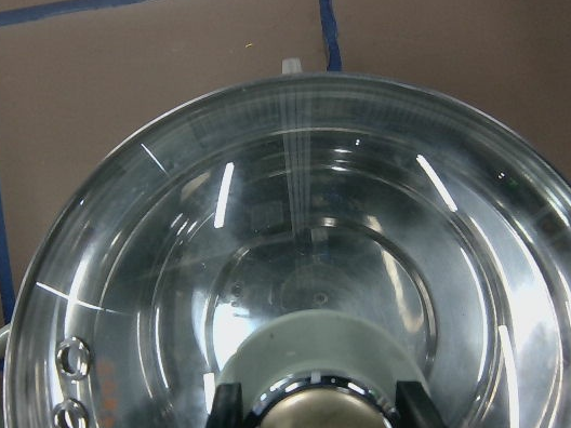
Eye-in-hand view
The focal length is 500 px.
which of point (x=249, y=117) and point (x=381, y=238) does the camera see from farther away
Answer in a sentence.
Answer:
My answer is point (x=381, y=238).
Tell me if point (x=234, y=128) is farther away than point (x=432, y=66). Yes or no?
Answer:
no
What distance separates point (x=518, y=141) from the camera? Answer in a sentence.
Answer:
It's roughly 20.2 cm from the lens.
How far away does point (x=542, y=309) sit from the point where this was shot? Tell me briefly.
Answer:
Roughly 22.4 cm from the viewpoint.
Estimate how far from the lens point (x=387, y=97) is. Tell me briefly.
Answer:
21.4 cm from the camera.
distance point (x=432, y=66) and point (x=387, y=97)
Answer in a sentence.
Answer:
The distance is about 13.3 cm.
